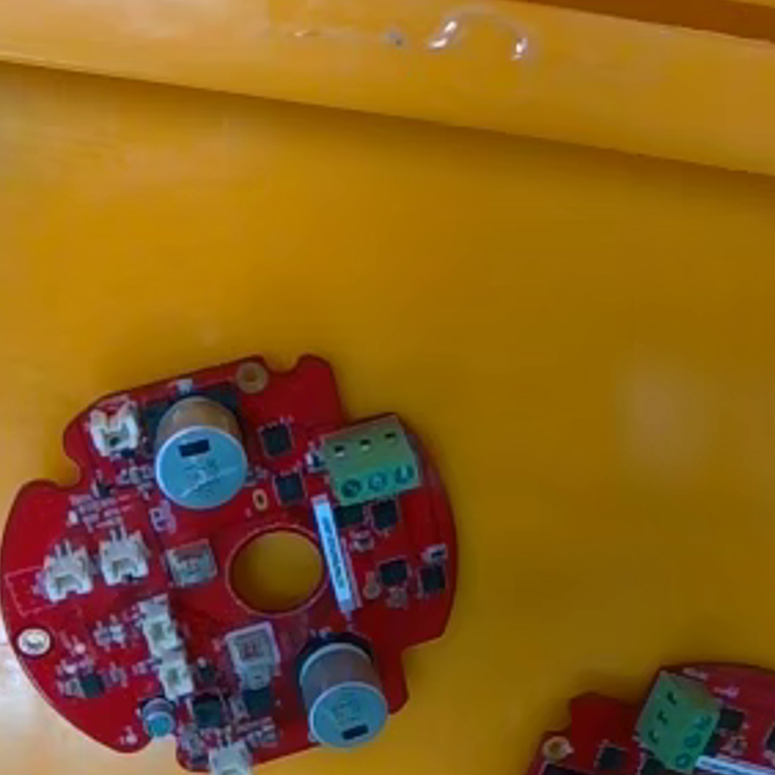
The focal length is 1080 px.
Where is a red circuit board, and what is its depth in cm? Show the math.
Location: (94, 658)
Edge pixels: (6, 629), (450, 502)
Size in pixels = sqrt((450 - 6)**2 + (629 - 502)**2) = 462 px
Actual size ~ 9.2 cm
Distance from the camera = focal length * actual size / size in pixels = 1080 * 9.2 / 462 = 21.5 cm
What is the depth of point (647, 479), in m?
0.22
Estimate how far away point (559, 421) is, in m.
0.22
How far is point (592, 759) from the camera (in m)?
0.24
